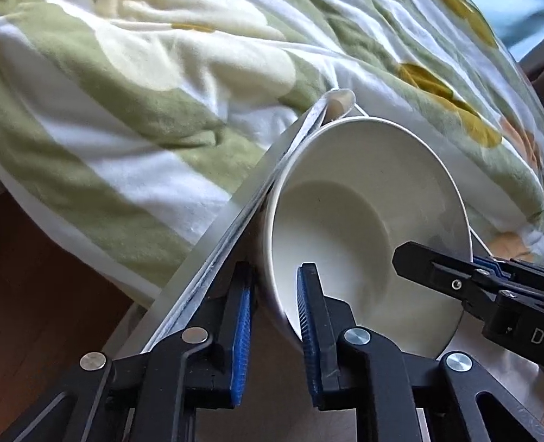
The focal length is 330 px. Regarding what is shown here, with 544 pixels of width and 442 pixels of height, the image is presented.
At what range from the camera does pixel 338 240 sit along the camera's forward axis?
17.0 cm

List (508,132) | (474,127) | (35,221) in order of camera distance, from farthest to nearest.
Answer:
(508,132)
(474,127)
(35,221)

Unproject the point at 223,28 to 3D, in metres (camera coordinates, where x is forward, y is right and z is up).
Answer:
(0.363, -0.061, 0.237)

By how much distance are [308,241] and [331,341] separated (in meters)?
0.086

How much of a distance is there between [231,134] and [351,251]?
9.26 inches

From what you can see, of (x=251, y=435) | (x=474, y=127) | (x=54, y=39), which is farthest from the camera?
(x=474, y=127)

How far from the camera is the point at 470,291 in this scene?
0.424 feet

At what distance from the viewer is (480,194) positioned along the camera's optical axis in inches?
19.37

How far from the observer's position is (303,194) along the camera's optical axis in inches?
6.35

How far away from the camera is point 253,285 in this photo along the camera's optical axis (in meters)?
0.112

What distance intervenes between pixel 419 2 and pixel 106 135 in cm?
68.1

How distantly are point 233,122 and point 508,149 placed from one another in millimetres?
480

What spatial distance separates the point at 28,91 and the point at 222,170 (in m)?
0.228

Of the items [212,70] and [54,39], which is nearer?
[54,39]

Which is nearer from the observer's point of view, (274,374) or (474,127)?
(274,374)

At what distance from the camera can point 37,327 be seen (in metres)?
0.631

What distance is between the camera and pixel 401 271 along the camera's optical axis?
165mm

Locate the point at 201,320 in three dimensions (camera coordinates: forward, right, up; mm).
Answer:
(89, -20, -28)

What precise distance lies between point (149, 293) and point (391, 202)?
28.8cm

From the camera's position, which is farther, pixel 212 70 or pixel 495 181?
pixel 495 181

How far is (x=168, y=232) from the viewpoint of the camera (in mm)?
341

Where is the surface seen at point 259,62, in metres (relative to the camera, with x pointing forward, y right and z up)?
(0.351, -0.014, 0.180)

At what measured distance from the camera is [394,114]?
0.418 m
